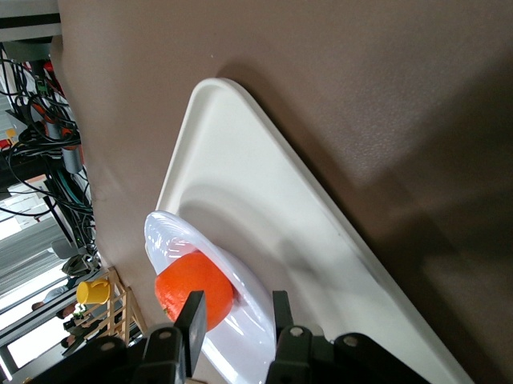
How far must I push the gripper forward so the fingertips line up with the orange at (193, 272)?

9.1 cm

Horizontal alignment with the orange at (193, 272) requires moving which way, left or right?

left

